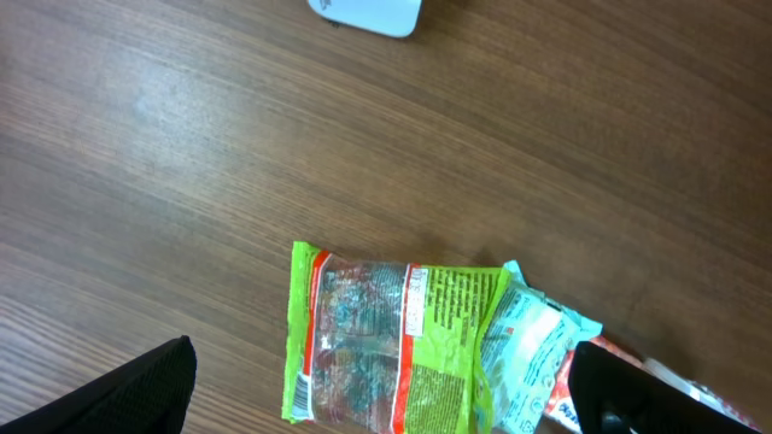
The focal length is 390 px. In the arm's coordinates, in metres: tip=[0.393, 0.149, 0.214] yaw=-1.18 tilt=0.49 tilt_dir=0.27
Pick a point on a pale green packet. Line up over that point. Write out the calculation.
Pale green packet: pixel (390, 320)
Going straight down, the gripper lands at: (366, 279)
Gap right in the image ~ 0.016 m
Gap up in the image ~ -0.026 m
Image right, in the arm's axes = (cos(yaw), sin(yaw)) = (cos(-1.18), sin(-1.18)) = (0.381, -0.925)
Image up, in the arm's axes = (-sin(yaw), cos(yaw)) = (0.925, 0.381)
Move = gap right * image right + gap up * image up = 0.016 * (0.381, -0.925) + (-0.026) * (0.925, 0.381) = (-0.018, -0.025) m
New position = tip + move = (0.393, 0.149) + (-0.018, -0.025) = (0.375, 0.124) m
Length of the move = sqrt((-0.018)**2 + (-0.025)**2) = 0.031 m
Lined up already (within 0.02 m)? 0.031 >= 0.02, so no
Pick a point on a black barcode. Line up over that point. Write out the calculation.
Black barcode: pixel (302, 404)
Going straight down, the gripper lands at: (366, 279)
Gap right in the image ~ -0.046 m
Gap up in the image ~ -0.090 m
Image right, in the arm's axes = (cos(yaw), sin(yaw)) = (cos(-1.18), sin(-1.18)) = (0.381, -0.925)
Image up, in the arm's axes = (-sin(yaw), cos(yaw)) = (0.925, 0.381)
Move = gap right * image right + gap up * image up = -0.046 * (0.381, -0.925) + (-0.090) * (0.925, 0.381) = (-0.101, 0.008) m
New position = tip + move = (0.393, 0.149) + (-0.101, 0.008) = (0.292, 0.157) m
Length of the move = sqrt((-0.101)**2 + 0.008**2) = 0.101 m
Lined up already (within 0.02 m)? 0.101 >= 0.02, so no
